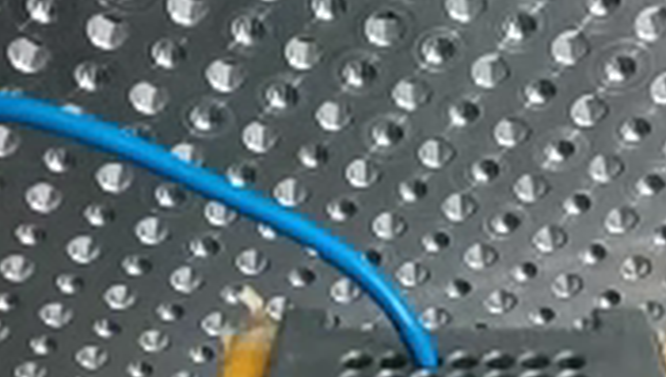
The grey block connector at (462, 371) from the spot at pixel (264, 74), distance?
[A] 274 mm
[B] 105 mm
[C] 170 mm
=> C
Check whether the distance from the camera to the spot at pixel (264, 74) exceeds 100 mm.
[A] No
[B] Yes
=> B
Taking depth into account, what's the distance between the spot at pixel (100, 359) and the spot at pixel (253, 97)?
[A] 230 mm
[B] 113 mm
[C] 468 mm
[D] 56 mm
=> B
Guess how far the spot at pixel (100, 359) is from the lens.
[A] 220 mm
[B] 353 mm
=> B
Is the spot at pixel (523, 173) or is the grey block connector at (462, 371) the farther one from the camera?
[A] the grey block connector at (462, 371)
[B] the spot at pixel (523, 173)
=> B
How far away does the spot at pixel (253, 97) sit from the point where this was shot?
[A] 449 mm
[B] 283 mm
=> B
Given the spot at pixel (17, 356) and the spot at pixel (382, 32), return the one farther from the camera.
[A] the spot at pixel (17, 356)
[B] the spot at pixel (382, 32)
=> A
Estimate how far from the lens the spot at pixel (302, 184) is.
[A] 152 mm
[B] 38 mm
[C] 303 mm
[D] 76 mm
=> C
